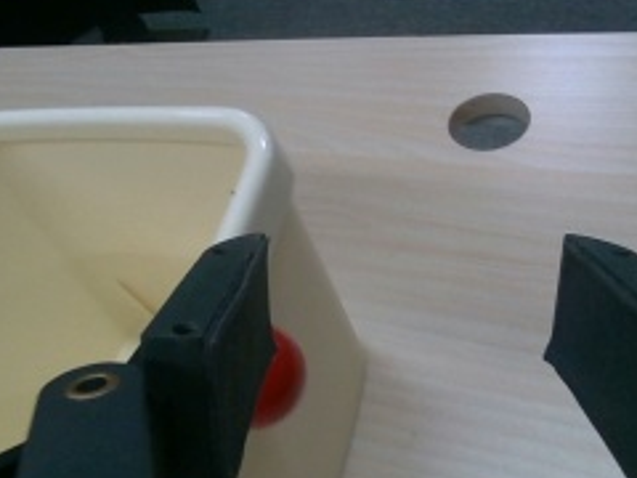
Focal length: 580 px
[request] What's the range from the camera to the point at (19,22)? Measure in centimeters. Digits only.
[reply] 147.2
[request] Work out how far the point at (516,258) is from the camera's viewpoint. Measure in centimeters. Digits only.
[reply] 29.0
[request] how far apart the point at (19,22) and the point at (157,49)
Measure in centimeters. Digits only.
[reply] 117.7
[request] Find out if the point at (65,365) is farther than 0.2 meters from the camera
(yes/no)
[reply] Yes
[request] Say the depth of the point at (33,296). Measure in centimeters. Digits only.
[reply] 27.3
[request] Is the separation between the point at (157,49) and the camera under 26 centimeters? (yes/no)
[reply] No
